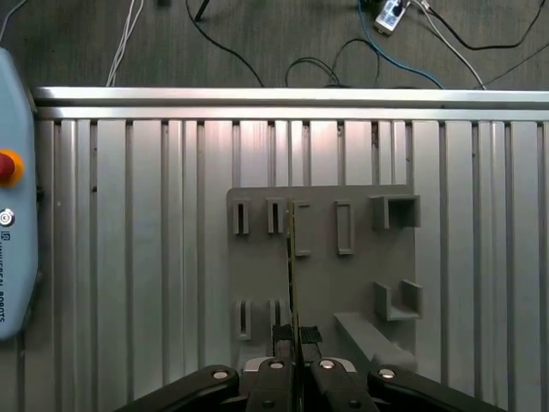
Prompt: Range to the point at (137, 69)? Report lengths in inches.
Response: 47.7 inches, roughly.

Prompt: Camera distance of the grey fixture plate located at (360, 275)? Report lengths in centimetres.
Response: Around 37.8 centimetres.

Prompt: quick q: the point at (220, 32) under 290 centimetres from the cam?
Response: yep

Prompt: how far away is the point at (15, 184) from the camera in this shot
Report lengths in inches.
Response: The camera is 13.2 inches from the point at (15, 184).

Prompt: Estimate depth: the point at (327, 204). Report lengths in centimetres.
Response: Its depth is about 37.8 centimetres.

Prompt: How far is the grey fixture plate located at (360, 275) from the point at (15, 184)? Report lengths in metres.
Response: It's about 0.369 metres.

